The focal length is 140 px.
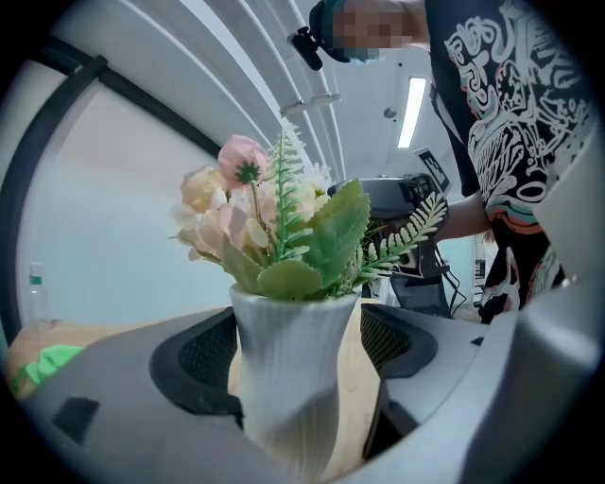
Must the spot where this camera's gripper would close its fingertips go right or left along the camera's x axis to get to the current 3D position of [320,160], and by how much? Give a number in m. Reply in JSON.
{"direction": "right", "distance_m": 0.187}

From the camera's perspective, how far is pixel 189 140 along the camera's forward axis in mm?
708

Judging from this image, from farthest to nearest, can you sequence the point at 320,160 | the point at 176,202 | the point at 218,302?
1. the point at 320,160
2. the point at 218,302
3. the point at 176,202

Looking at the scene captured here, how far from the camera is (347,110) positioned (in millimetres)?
1752

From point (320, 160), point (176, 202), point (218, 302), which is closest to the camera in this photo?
point (176, 202)

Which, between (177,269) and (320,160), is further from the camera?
(320,160)

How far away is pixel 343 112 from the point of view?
179.6 cm

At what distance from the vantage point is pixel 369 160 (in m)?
2.811

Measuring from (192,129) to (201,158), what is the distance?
22.6cm

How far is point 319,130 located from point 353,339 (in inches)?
57.10

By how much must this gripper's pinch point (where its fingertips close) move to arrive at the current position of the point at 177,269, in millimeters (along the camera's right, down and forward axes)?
(-783, 135, 604)

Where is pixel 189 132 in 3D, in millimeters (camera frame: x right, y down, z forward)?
(-766, -729, 685)

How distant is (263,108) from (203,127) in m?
0.451

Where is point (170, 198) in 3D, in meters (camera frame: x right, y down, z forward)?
(-0.788, -0.250, 0.662)

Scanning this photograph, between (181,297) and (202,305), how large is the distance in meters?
0.191

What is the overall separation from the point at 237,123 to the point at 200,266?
101.0cm

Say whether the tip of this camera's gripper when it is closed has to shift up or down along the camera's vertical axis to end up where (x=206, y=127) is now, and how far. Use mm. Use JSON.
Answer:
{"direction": "up", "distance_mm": 844}

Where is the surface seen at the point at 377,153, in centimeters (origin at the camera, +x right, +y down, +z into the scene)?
(159.2, -181.7, 254.8)

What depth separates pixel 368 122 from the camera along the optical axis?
1899 mm

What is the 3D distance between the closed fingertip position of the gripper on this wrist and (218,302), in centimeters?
120.9

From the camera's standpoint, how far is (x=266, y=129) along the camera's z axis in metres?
0.967

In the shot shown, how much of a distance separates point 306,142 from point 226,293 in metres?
1.495

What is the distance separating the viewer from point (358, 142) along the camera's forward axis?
2384mm

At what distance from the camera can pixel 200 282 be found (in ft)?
2.859

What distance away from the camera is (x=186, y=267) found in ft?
2.548

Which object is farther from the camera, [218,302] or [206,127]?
[218,302]
